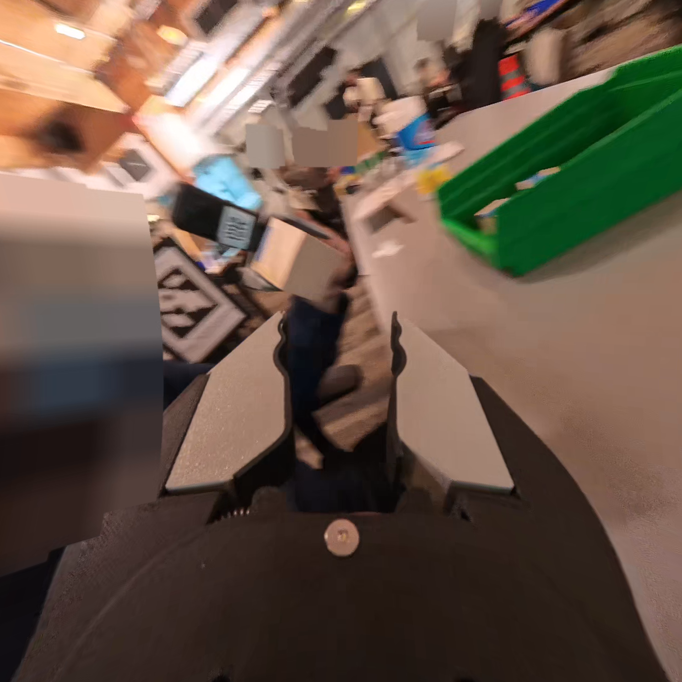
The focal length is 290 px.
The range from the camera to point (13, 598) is 21.0 cm.
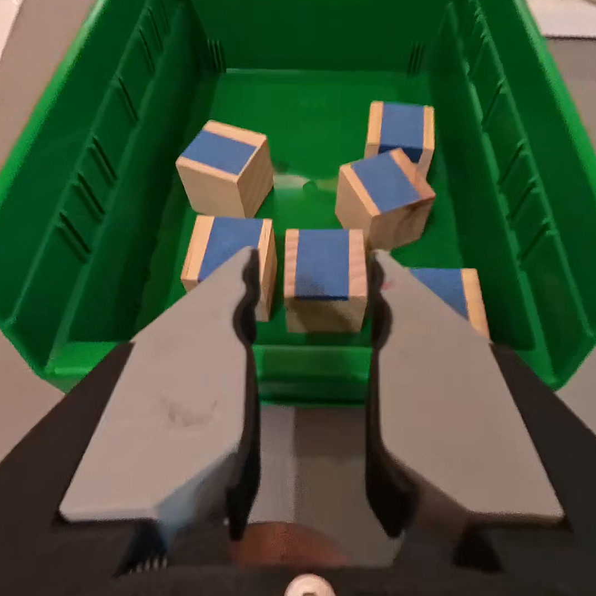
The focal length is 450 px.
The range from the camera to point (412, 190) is 23.5 cm.
